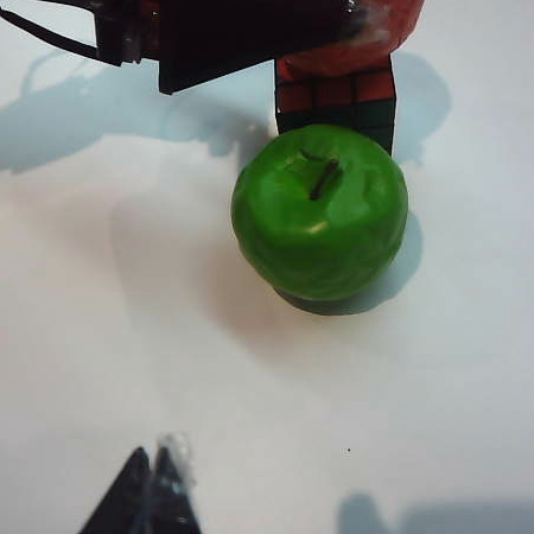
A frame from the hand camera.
(1) Tell me the distance from the viewpoint to the apple at column 320, row 202. (in cm)
Solution: It's 22.7 centimetres away.
(2) How far should the jaws open to grab the apple at column 320, row 202? (in cm)
Solution: roughly 7.6 centimetres
